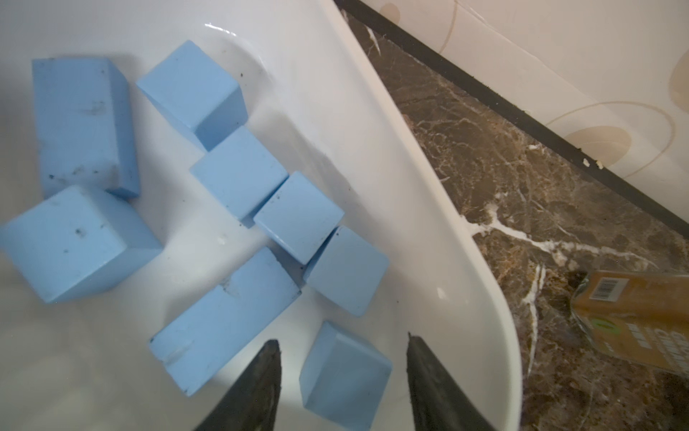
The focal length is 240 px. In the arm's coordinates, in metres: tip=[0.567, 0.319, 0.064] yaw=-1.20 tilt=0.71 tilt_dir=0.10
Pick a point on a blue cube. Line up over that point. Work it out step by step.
Blue cube: at (343, 376)
Going straight down, the gripper lands at: (330, 331)
Error right in the image: about 0.002 m
Error up in the image: about -0.011 m
Image right, in the arm's axes = (cos(yaw), sin(yaw)) = (cos(-1.20), sin(-1.20)) = (0.362, -0.932)
Image up, in the arm's axes = (-sin(yaw), cos(yaw)) = (0.932, 0.362)
Move = error right * image right + error up * image up = 0.002 * (0.362, -0.932) + (-0.011) * (0.932, 0.362) = (-0.010, -0.006) m
New position = tip + move = (0.567, 0.319) + (-0.010, -0.006) = (0.557, 0.313) m
Length of the move = sqrt((-0.010)^2 + (-0.006)^2) = 0.012 m
Lined up already (within 0.02 m)? 0.012 < 0.02, so yes
